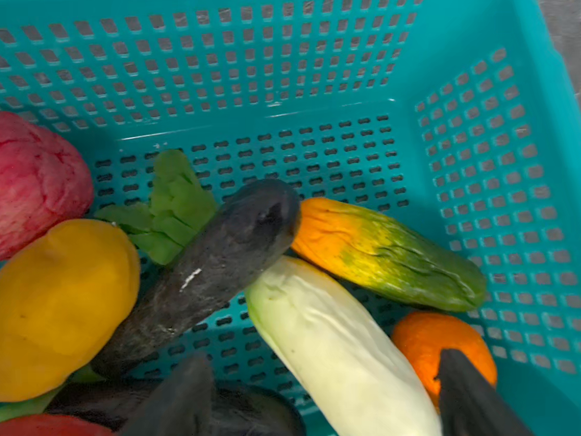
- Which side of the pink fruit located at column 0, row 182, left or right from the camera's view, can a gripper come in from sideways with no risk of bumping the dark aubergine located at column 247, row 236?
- left
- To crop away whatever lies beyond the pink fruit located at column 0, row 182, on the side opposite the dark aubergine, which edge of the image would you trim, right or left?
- left
